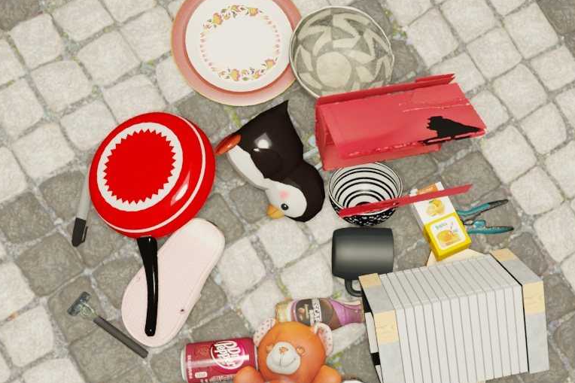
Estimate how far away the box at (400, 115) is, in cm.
101.7
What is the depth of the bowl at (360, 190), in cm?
114.0
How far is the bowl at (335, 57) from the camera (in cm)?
116.3
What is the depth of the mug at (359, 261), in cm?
113.0
